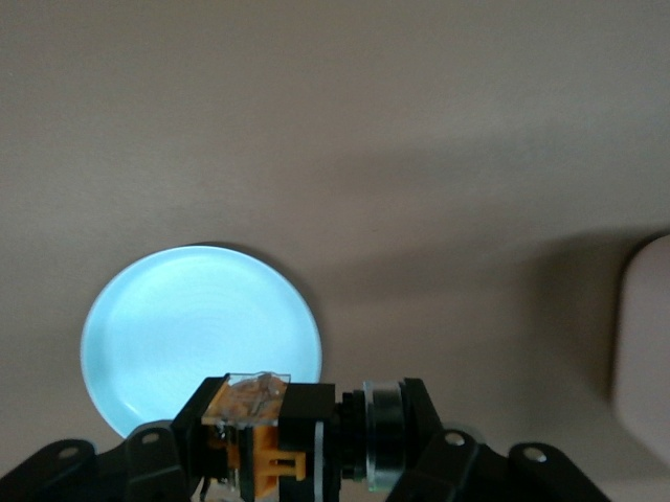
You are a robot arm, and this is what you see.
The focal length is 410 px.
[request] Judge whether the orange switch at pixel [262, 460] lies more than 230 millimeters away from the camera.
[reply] no
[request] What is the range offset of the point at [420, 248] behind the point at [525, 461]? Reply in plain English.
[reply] By about 244 millimeters.
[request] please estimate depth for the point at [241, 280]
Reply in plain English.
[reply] The depth is 323 millimeters.
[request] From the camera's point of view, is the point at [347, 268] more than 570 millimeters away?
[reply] no
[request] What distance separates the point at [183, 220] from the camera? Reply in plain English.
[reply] The depth is 320 millimeters.
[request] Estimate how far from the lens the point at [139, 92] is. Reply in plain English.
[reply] It's 301 millimeters away.
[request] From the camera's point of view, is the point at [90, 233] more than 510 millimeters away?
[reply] no
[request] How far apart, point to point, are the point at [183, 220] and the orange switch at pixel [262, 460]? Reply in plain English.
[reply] approx 242 millimeters
